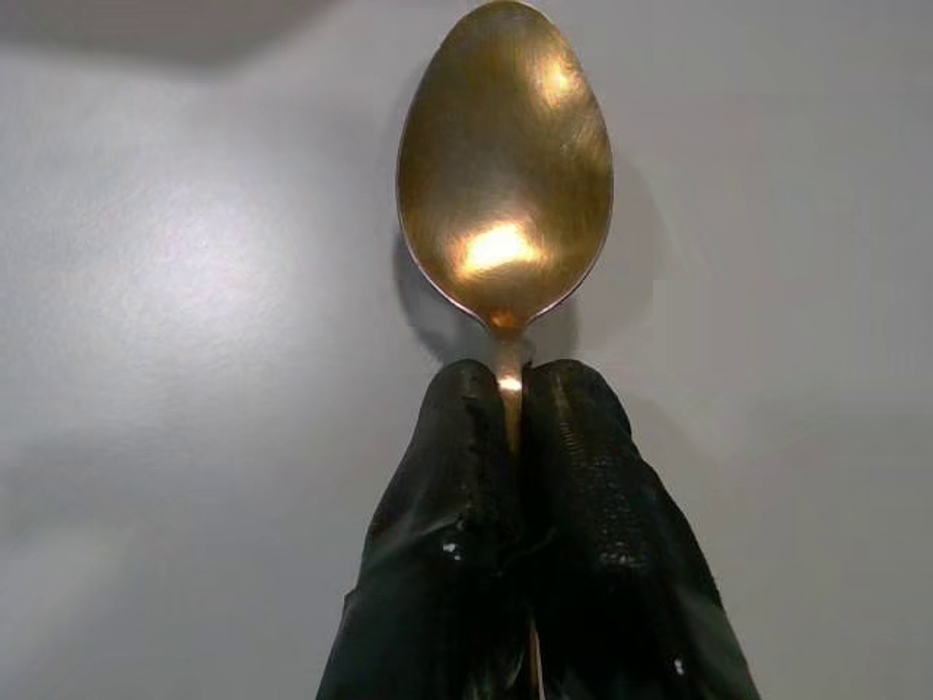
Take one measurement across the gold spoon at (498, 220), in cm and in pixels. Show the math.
True size ≈ 3.9 cm
Opposite edges: (397, 180), (595, 259)
Size in the image = √((595 − 397)² + (259 − 180)²) = 213 px
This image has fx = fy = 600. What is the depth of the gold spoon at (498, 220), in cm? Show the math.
Depth = focal length × true size / size in the image = 600 × 3.9 / 213 = 11.0 cm
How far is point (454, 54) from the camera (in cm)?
10.9
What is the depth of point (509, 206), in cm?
11.2
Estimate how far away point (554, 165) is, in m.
0.112
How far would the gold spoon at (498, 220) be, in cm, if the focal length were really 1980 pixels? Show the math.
Depth = focal length × true size / size in the image = 1980 × 3.9 / 213 = 36.3 cm
